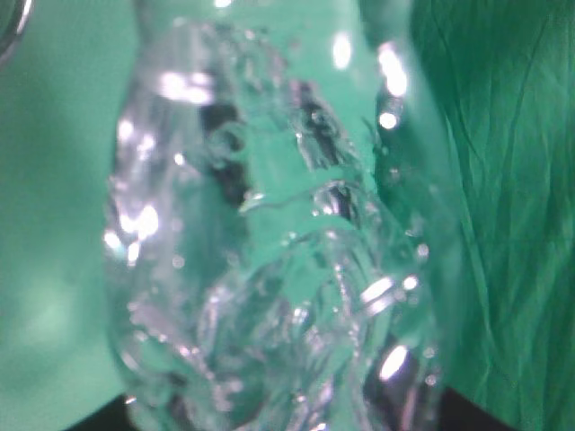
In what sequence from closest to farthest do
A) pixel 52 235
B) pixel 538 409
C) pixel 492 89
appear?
pixel 52 235 → pixel 538 409 → pixel 492 89

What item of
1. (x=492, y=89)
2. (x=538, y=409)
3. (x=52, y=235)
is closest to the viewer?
(x=52, y=235)

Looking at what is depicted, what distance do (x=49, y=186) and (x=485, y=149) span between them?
0.338 metres

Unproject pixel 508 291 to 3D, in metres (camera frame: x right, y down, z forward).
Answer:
(0.177, 0.074, 0.358)

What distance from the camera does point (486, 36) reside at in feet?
1.281

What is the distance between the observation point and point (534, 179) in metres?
0.358

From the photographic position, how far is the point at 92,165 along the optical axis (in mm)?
171

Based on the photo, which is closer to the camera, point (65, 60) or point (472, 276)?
point (65, 60)

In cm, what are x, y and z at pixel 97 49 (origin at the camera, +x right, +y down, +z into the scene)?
(-7.5, -5.9, 17.5)

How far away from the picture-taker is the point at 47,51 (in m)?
0.158

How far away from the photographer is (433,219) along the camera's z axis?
0.386 metres

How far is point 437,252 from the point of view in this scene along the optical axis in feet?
1.251

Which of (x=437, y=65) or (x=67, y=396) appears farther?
(x=437, y=65)

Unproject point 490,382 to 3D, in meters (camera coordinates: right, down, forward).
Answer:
(0.161, 0.146, 0.355)

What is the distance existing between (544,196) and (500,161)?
0.043 metres

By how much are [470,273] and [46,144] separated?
0.332 m

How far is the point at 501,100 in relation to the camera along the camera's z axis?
376 millimetres

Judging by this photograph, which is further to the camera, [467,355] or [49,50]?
[467,355]

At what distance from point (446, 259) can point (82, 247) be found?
0.995 feet

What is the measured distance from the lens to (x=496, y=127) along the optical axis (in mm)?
376

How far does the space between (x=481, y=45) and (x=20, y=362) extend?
403 mm

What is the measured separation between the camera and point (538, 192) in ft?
1.167

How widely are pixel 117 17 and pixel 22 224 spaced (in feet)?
0.302
